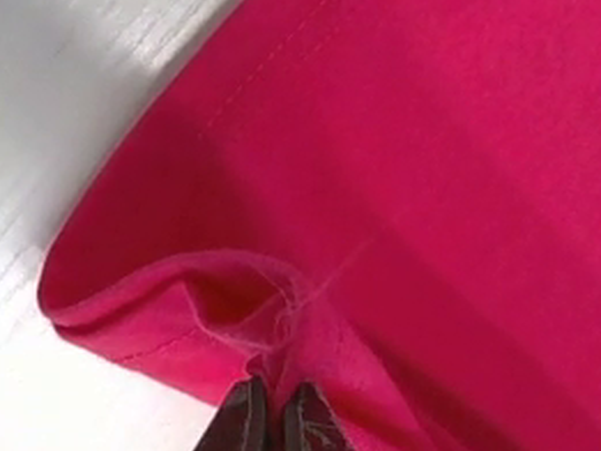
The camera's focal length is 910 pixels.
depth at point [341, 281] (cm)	23.2
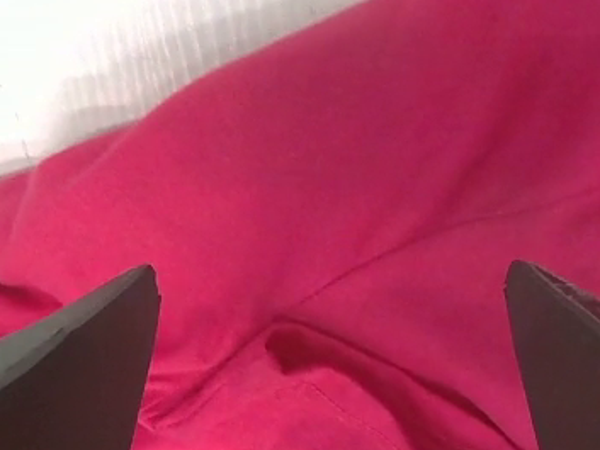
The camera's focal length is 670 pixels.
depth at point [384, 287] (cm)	20.7
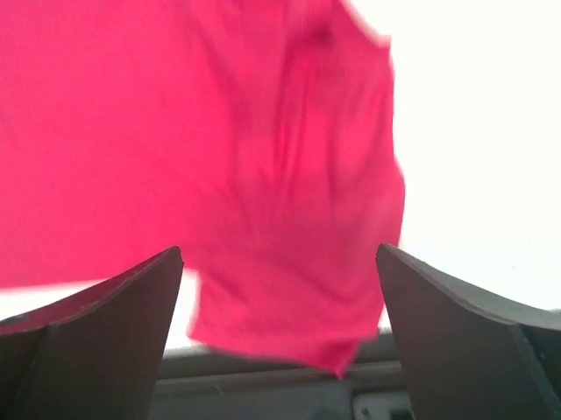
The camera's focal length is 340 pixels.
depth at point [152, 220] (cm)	30.4
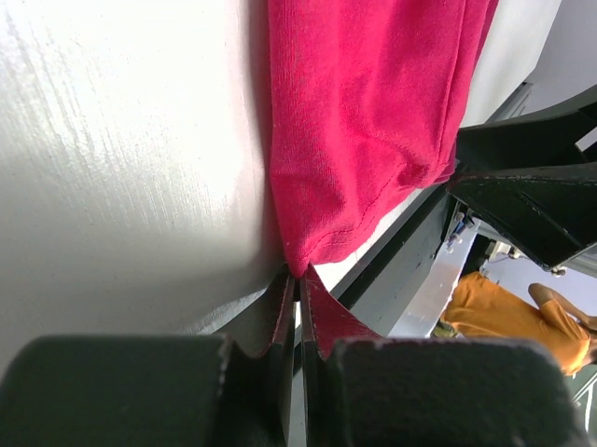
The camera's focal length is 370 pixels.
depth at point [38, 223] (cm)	6.2
